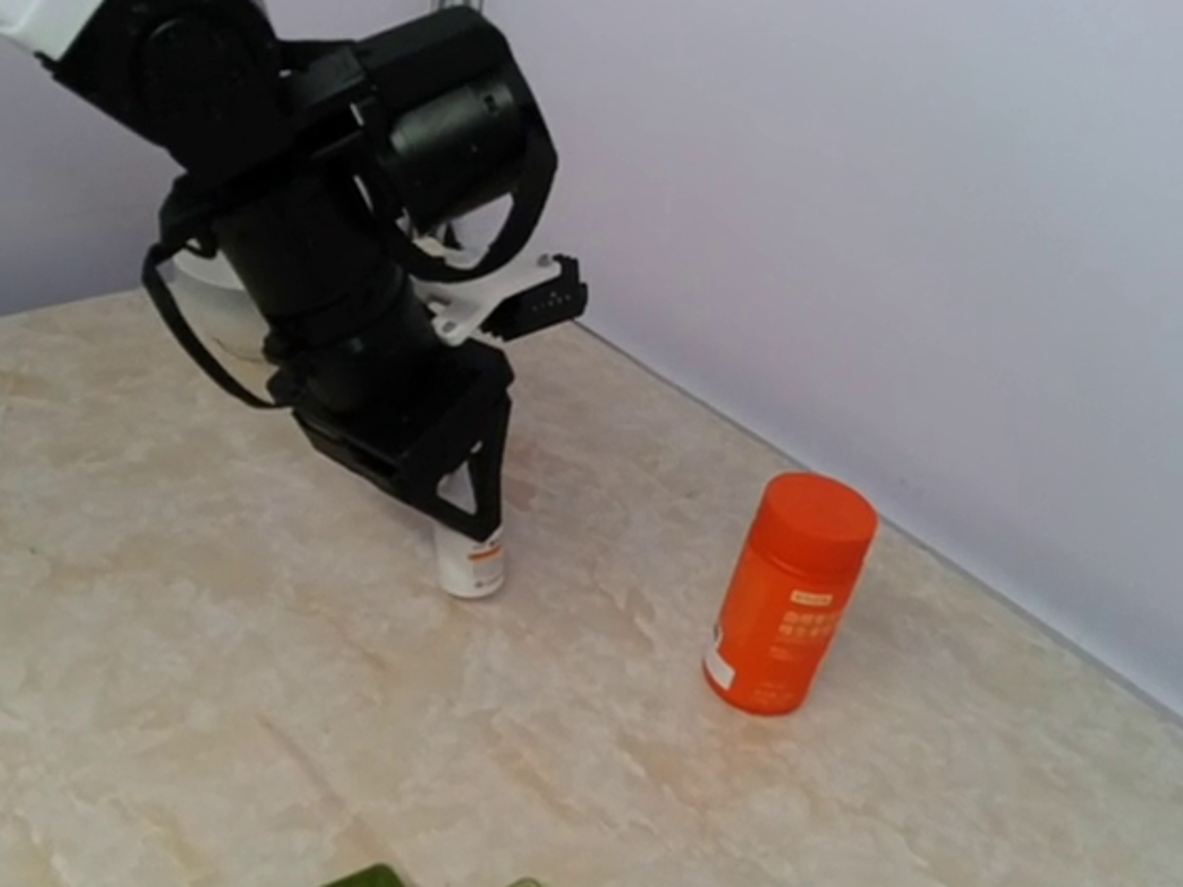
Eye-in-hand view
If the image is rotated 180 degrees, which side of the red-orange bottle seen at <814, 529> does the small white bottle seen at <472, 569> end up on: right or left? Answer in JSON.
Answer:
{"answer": "right"}
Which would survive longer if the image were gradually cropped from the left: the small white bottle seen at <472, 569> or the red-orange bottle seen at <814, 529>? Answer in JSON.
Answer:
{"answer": "the red-orange bottle"}
